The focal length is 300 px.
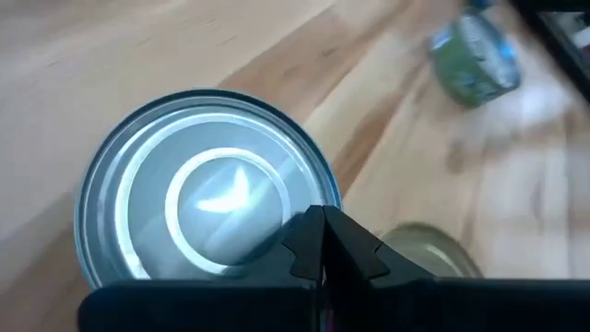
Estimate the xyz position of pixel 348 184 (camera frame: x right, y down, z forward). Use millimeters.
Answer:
(27, 8, 161)

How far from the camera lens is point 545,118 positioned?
1.119 feet

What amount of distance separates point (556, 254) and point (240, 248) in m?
0.287

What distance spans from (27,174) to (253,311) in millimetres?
102

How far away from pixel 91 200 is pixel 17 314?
0.037m

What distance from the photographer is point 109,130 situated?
11.1cm

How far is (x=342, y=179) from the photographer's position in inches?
6.30

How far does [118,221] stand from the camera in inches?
3.53

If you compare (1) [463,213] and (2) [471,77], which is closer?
(1) [463,213]

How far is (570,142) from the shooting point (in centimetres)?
35.7

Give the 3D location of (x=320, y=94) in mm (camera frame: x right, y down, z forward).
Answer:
(13, -43, 172)

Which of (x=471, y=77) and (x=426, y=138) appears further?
(x=471, y=77)

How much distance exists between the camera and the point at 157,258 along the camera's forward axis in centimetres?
9.0

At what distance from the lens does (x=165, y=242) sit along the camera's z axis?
0.093 m

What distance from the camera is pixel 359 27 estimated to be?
0.214 meters

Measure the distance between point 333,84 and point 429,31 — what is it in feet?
0.486

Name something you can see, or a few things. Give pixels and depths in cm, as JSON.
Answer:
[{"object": "silver-topped tin", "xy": [206, 199], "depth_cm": 10.2}]

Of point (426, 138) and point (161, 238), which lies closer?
point (161, 238)
